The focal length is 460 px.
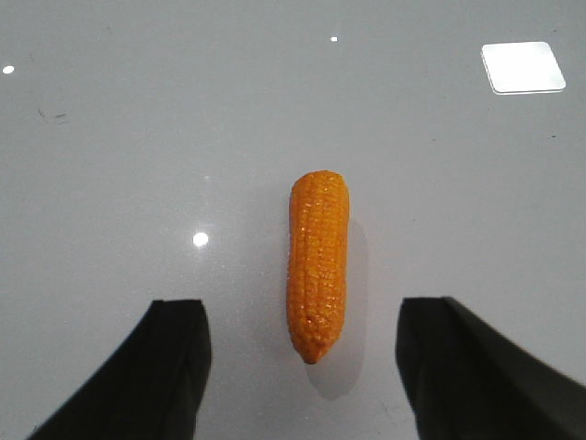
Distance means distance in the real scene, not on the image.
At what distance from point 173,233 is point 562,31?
0.424m

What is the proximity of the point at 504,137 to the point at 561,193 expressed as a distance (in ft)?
0.215

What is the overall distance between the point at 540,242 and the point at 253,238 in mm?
213

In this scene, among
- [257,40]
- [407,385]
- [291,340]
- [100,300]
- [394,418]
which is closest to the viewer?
[407,385]

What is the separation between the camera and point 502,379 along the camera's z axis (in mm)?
78

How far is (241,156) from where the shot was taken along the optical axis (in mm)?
399

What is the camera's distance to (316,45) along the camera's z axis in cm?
47.1

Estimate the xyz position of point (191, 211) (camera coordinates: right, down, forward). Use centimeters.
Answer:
(-8.3, -0.7, 37.2)

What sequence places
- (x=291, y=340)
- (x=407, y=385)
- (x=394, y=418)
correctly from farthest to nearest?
(x=291, y=340)
(x=394, y=418)
(x=407, y=385)

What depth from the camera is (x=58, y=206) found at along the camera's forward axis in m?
0.384

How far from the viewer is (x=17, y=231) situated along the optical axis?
37.3 cm

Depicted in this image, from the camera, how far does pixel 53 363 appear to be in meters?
0.315

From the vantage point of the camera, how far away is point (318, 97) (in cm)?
43.1

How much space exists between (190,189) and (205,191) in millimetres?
13

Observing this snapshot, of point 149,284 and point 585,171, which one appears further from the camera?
point 585,171

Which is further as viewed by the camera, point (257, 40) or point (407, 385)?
point (257, 40)

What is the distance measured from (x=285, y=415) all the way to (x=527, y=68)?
1.231 ft

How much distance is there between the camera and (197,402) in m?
0.099

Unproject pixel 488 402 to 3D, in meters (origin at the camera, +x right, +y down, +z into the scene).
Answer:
(0.033, 0.031, 0.079)

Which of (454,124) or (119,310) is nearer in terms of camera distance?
(119,310)

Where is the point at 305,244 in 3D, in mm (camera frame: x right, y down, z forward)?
(8, 16, 303)

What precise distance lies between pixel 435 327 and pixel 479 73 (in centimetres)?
40.0

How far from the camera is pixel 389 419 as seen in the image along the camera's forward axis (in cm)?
28.3
